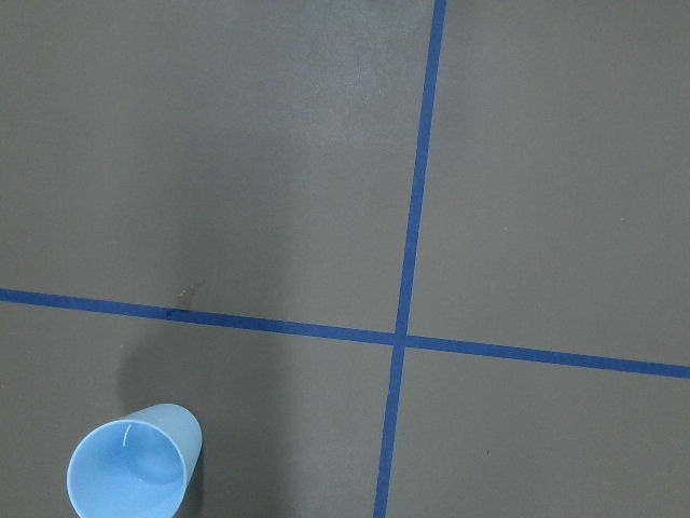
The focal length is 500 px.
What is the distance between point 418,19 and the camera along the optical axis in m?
0.423

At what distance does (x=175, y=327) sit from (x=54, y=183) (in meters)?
0.154

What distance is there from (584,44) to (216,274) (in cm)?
37.0

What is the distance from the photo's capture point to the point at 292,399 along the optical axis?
410 millimetres

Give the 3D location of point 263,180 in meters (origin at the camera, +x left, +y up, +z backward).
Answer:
(0.068, 0.064, -0.414)

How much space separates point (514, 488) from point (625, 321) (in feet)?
0.555

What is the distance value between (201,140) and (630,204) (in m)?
0.367

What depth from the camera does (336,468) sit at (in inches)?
16.10

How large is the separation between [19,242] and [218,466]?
24.5cm

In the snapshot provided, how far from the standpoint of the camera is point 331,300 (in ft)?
1.355

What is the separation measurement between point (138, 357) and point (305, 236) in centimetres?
16.8

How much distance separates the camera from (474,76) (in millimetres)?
423

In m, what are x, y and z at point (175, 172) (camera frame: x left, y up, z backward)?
(0.141, 0.070, -0.412)

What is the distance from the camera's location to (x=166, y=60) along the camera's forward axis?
16.32 inches

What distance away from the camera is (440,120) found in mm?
421

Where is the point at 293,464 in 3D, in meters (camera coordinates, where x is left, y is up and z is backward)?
(0.042, -0.170, -0.408)

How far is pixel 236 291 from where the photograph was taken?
411 millimetres

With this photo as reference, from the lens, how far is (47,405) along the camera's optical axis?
403 millimetres
